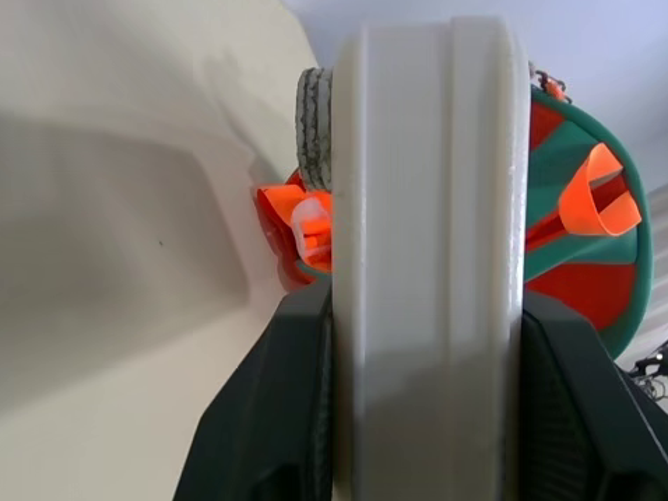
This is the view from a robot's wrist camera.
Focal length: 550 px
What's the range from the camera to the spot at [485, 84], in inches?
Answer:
approx. 2.9 in
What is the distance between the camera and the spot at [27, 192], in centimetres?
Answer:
approx. 19.6 cm
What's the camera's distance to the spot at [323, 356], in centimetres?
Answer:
approx. 6.6 cm
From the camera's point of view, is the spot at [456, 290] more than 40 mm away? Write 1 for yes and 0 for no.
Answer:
1
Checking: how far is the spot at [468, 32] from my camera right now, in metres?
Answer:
approx. 0.074 m
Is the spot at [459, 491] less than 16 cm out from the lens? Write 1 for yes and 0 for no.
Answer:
1
